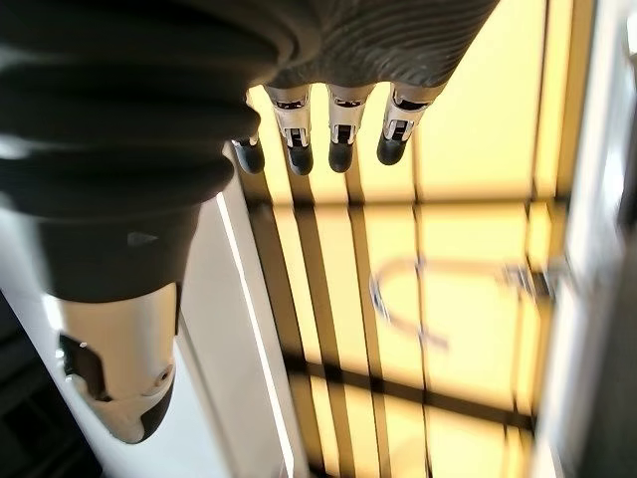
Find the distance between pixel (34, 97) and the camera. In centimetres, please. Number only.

5.2

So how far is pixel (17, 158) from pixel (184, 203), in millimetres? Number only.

31

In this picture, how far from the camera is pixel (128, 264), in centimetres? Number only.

7.8

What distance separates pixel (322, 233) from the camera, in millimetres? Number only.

932

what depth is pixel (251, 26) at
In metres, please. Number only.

0.059

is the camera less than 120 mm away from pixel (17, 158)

yes

